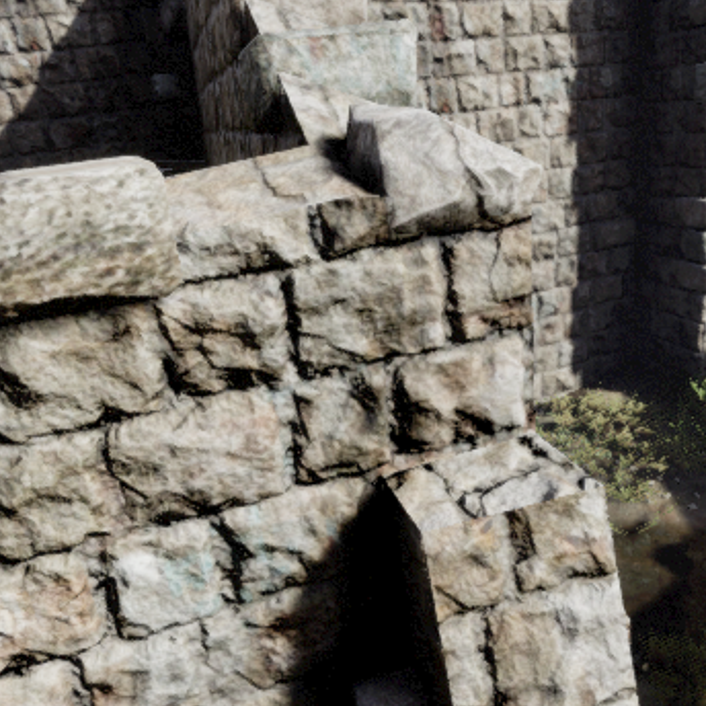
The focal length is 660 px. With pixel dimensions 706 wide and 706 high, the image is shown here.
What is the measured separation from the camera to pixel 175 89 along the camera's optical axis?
9.65 metres

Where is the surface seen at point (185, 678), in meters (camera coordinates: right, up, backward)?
(-0.71, -1.40, -2.94)

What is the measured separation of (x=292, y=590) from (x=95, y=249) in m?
1.66

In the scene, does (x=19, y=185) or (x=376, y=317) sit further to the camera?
(x=376, y=317)

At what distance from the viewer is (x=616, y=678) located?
263cm

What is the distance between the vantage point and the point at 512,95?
8.08 metres

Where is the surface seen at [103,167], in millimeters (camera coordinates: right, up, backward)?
(-845, 642, -2308)

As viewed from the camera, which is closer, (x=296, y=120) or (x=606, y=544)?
(x=606, y=544)

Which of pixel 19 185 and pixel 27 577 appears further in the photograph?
pixel 27 577

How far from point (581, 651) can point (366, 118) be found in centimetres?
232

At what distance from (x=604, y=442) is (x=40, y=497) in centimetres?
743

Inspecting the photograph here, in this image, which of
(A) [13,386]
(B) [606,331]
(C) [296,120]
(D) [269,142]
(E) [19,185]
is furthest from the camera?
(B) [606,331]

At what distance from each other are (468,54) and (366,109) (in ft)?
18.9

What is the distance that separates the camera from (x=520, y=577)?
100 inches

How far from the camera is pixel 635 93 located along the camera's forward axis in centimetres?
870

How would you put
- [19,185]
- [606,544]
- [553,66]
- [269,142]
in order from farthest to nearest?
[553,66]
[269,142]
[606,544]
[19,185]

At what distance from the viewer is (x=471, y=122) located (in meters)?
8.00

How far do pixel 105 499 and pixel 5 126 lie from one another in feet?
31.9

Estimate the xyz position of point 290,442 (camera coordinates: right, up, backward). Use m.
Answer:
(-0.24, -0.36, -2.73)

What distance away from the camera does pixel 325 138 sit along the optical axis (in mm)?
3085

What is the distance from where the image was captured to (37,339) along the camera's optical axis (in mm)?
2369

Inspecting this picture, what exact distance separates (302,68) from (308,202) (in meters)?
1.33

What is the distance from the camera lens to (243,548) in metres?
2.82
